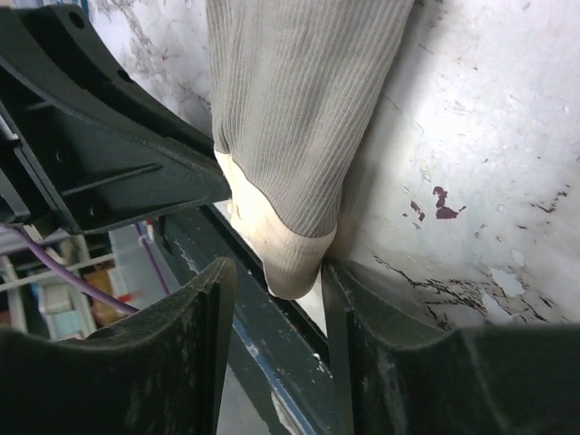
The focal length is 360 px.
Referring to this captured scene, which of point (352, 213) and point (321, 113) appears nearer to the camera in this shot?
point (321, 113)

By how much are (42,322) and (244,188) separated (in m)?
2.75

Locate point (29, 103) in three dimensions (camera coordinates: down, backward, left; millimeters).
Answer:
(-50, -152, 114)

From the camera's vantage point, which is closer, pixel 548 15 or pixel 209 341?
pixel 548 15

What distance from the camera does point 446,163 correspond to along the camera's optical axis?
0.10 metres

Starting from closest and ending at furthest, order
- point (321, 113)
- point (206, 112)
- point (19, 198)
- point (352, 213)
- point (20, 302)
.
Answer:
point (321, 113) → point (352, 213) → point (19, 198) → point (206, 112) → point (20, 302)

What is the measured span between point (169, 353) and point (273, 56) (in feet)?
0.28

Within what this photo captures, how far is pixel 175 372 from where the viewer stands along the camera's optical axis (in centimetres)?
8.2

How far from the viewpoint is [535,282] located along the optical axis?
8.5cm

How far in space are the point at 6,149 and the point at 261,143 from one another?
12.6 centimetres

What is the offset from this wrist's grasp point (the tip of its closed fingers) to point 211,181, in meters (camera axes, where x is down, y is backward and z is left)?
(-0.038, -0.020, 0.033)

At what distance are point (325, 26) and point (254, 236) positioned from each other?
0.09 meters

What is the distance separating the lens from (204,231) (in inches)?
10.81

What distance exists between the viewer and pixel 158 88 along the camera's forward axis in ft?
0.89

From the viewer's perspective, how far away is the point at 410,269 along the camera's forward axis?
116 mm

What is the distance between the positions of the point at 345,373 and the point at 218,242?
17.0cm

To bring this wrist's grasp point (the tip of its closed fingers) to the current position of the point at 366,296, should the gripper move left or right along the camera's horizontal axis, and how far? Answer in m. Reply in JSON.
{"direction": "right", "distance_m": 0.026}

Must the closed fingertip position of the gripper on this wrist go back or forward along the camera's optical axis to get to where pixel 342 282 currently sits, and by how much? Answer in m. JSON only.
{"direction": "back", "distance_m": 0.034}

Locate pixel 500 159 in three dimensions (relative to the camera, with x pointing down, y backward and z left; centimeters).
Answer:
(-1.4, -8.4, -5.0)

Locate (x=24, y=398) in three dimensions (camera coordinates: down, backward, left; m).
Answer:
(0.021, -0.042, 0.032)

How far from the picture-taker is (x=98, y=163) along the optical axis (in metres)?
0.17

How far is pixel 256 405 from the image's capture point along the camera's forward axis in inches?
10.86

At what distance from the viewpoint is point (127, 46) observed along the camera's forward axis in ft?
1.02

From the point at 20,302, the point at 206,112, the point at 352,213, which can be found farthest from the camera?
the point at 20,302

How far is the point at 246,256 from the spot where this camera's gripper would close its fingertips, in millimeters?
90

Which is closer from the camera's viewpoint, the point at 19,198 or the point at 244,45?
the point at 244,45

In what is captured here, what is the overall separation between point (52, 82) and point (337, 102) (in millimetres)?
123
